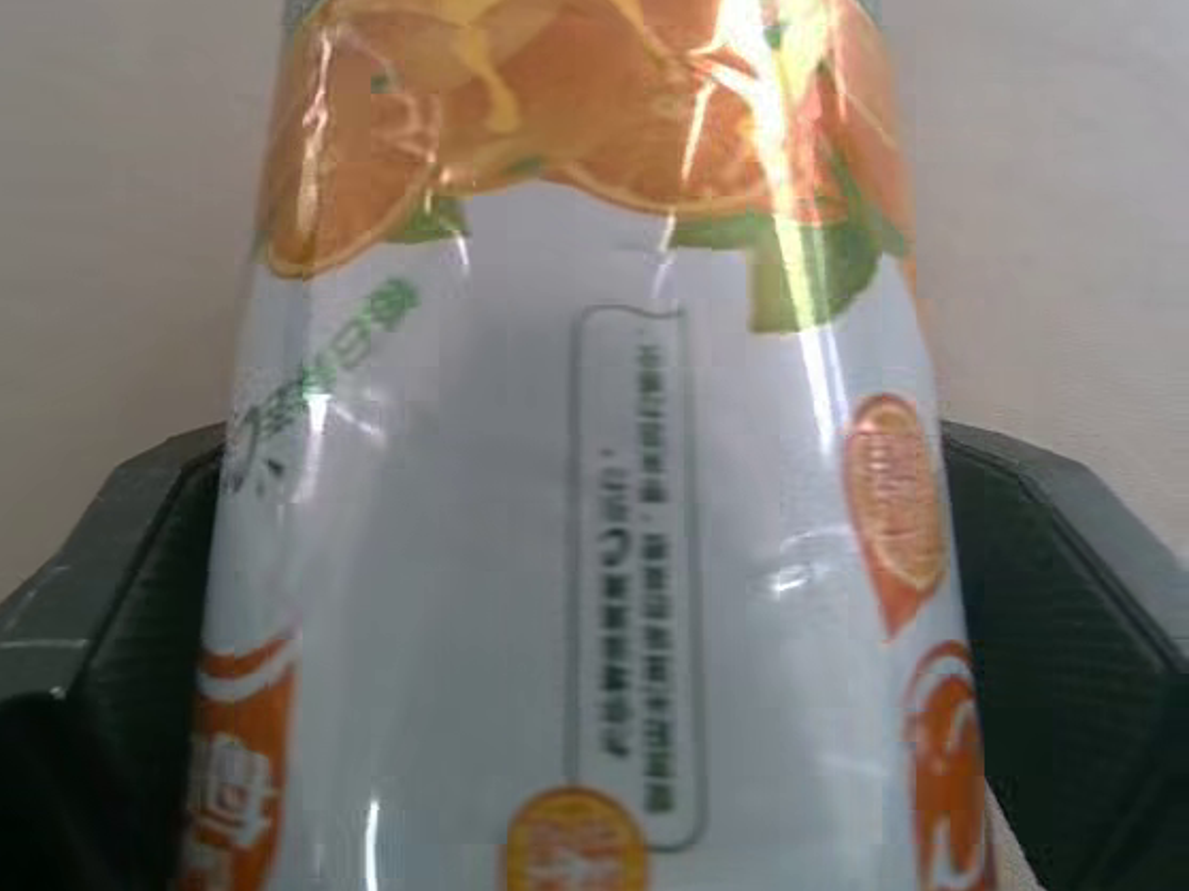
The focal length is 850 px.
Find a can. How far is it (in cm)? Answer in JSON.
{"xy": [584, 614], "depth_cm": 5.7}
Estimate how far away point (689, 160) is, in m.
0.062
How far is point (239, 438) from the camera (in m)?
0.066
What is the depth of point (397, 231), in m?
0.064
